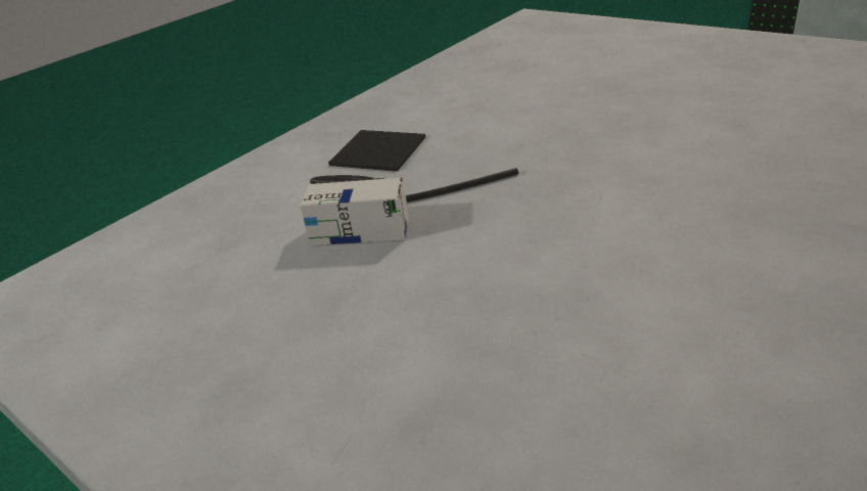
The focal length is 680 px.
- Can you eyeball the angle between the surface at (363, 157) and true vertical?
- about 90°
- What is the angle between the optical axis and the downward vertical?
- about 56°
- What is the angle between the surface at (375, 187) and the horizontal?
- about 0°
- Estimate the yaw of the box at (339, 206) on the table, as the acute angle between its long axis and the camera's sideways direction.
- about 3°
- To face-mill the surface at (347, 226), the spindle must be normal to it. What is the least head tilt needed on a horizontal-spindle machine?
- about 0°
